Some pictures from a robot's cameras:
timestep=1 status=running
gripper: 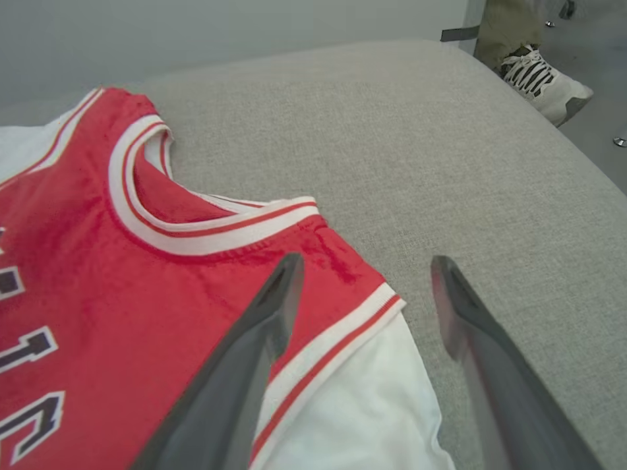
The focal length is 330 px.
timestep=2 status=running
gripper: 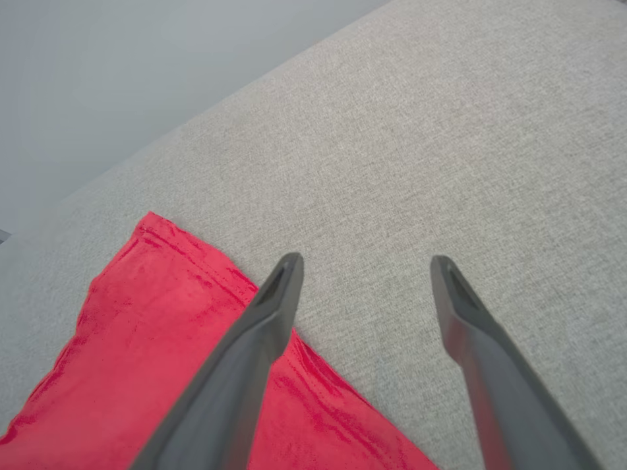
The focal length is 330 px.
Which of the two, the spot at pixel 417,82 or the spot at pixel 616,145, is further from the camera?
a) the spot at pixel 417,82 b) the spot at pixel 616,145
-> a
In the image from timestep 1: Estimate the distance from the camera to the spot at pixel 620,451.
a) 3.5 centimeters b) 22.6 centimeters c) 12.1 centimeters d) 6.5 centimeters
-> c
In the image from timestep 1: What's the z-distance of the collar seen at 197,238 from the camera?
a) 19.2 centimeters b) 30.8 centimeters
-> a
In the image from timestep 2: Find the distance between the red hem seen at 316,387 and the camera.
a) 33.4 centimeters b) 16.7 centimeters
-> b
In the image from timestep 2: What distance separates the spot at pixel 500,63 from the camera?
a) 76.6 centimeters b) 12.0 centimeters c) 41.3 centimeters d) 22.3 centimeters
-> d
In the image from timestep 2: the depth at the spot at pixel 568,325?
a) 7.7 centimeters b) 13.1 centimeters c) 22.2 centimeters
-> b
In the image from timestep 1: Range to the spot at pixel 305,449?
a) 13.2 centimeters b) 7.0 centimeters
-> a
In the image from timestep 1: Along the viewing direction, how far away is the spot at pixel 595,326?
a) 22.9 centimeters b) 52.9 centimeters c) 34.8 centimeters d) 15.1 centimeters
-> d
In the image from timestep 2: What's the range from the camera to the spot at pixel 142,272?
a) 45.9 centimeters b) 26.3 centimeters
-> b
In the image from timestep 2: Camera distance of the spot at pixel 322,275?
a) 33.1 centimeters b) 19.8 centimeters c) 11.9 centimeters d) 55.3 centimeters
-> b
